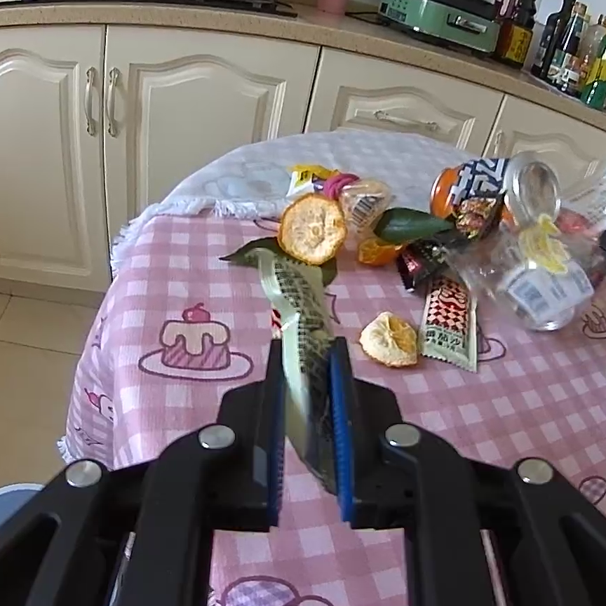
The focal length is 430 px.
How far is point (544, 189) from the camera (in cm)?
23.8
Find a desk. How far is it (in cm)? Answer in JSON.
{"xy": [511, 407], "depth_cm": 21.0}
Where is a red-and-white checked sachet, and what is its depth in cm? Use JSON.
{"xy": [452, 326], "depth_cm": 25.3}
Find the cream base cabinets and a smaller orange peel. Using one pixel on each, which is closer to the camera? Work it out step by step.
Cream base cabinets: pixel (34, 140), depth ≈ 77.5 cm
Smaller orange peel: pixel (390, 340), depth ≈ 22.6 cm
Compare the depths: 22.6 < 77.5
Closer to the camera: smaller orange peel
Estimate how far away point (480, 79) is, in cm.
79.4
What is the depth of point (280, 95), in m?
0.786
